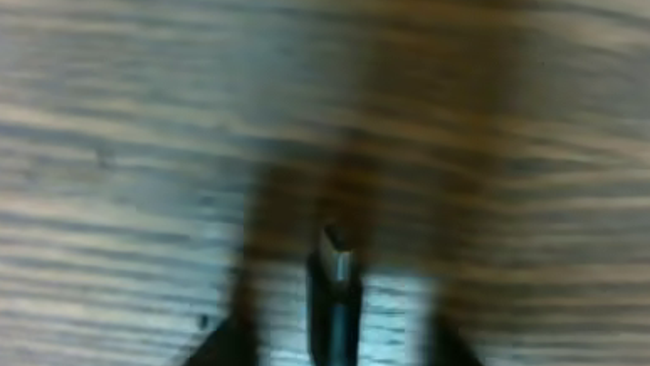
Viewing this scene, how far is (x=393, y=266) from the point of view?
0.299 feet

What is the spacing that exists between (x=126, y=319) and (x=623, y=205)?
8.7cm

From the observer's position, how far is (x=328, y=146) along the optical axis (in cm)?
8.3

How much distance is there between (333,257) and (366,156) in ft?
0.06

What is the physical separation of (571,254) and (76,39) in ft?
0.27

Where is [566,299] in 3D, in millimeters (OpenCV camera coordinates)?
(41, 20, 91)

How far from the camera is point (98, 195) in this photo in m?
0.09

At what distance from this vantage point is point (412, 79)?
77 mm

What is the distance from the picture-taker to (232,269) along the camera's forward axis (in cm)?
9.4

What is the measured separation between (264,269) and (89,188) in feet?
0.10

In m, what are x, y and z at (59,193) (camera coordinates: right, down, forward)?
(-0.044, 0.002, 0.091)

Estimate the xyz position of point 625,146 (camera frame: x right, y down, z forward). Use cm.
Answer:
(4.5, -0.5, 7.9)

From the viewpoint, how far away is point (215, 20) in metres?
0.08

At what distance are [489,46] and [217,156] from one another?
4.4 centimetres

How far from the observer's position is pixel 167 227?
92mm

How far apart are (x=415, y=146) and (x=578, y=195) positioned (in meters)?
0.03

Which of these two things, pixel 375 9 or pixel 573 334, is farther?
pixel 573 334

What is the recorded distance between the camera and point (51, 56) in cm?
8.1

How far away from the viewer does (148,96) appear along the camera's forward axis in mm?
83
